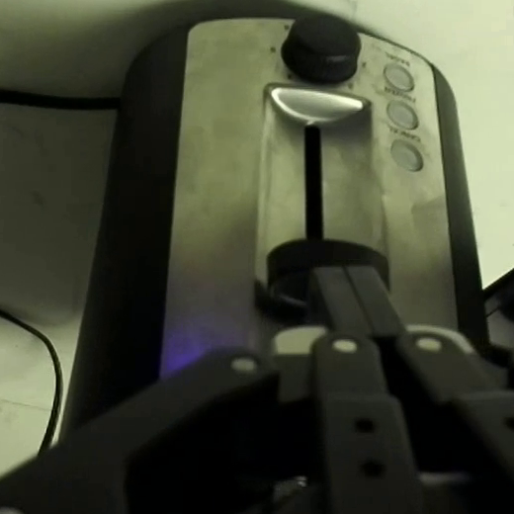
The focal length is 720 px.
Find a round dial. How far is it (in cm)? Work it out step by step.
Position in the image: (321, 48)
Endpoints: (284, 40), (357, 58)
Size in the image = sqrt((357 - 284)^2 + (58 - 40)^2) = 75 px
True size: about 2.8 cm
Depth = focal length * true size / size in the image = 720 * 2.8 / 75 = 26.9 cm
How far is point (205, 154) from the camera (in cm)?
25.8
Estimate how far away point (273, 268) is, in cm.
22.4
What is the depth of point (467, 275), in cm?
25.0
